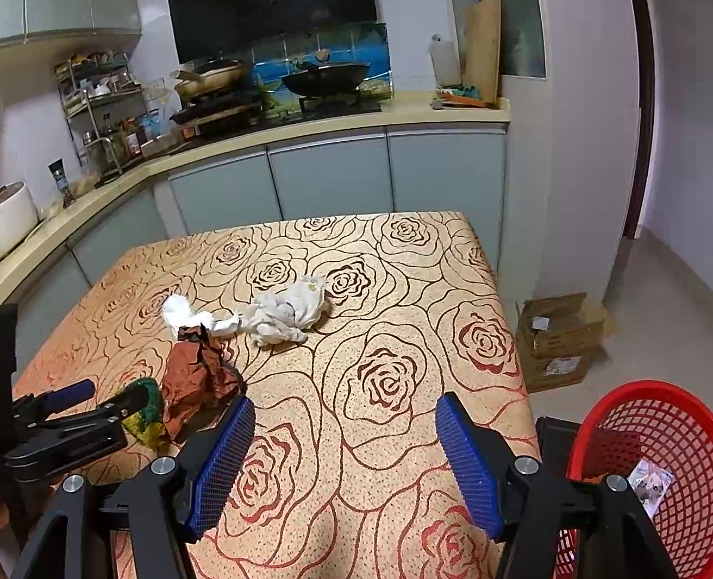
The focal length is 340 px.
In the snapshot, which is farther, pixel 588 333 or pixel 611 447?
pixel 588 333

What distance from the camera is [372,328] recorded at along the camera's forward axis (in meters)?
0.31

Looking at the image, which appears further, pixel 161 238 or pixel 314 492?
pixel 161 238

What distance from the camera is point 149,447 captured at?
21.2cm

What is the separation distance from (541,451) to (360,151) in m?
0.89

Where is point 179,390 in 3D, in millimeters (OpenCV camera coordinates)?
(-136, 75, 222)

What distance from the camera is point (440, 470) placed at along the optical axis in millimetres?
189

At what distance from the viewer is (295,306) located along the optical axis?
31.0 cm

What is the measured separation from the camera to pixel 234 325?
0.32 m

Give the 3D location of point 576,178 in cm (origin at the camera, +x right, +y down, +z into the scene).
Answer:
(57.4, -30.1, 70.4)

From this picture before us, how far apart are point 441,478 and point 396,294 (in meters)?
0.20

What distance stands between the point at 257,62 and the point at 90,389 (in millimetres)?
1480

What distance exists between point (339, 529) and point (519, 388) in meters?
0.17

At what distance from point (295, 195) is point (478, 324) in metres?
0.85

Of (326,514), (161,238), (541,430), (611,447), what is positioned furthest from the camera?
(161,238)

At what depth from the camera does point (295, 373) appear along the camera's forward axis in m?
0.28

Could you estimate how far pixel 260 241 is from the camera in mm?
498

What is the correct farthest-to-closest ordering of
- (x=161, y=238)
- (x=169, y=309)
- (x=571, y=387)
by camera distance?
(x=161, y=238) > (x=571, y=387) > (x=169, y=309)

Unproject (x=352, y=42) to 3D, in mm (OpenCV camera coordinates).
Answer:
(-7, -1077, 1162)

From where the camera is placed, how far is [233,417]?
97 millimetres

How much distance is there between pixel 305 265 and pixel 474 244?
220mm

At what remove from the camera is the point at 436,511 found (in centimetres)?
16.7
